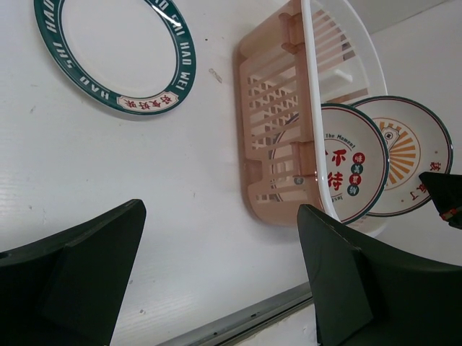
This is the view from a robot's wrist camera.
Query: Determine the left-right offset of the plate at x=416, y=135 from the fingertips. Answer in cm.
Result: 30.0cm right.
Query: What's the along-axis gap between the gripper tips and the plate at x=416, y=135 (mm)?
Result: ~256mm.
